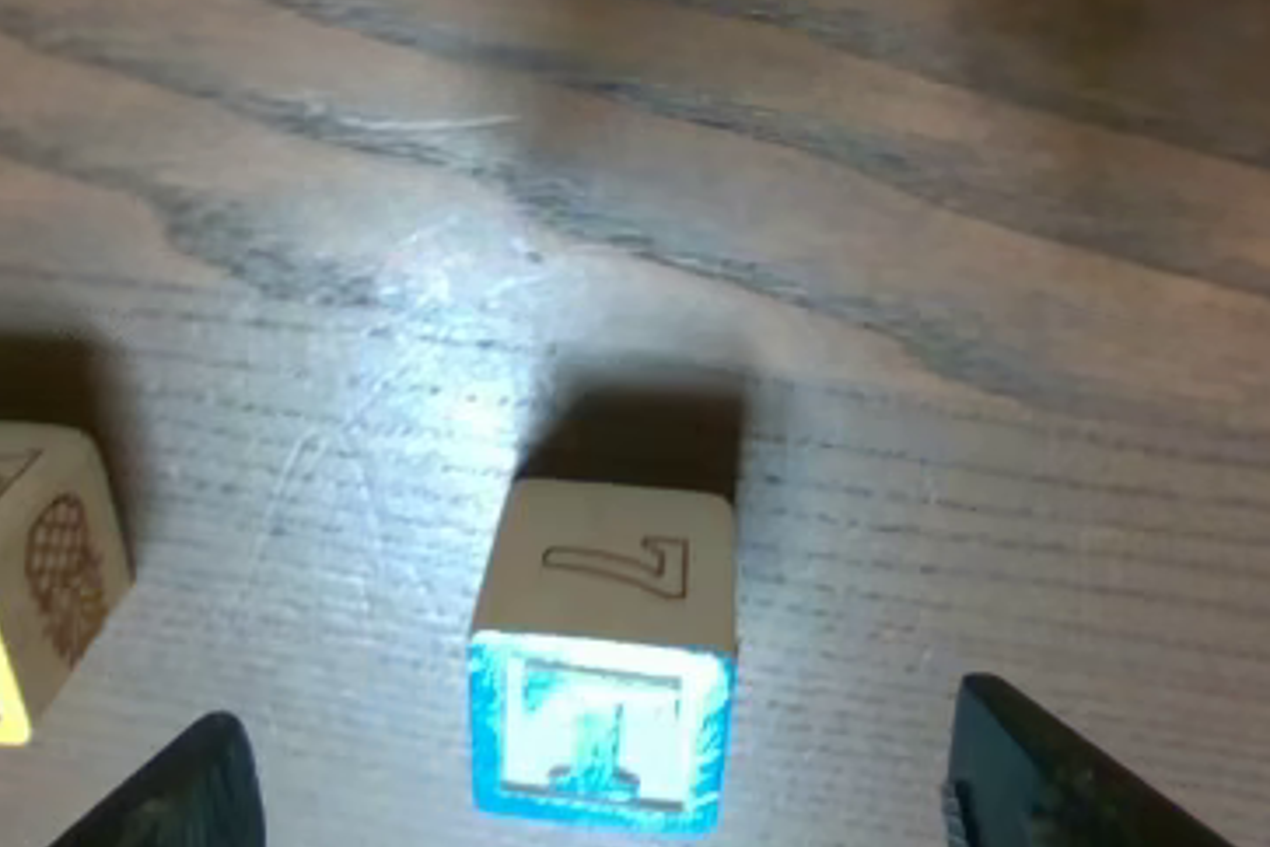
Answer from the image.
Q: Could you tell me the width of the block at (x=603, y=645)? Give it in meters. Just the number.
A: 0.03
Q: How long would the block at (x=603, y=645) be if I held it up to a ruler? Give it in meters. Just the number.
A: 0.04
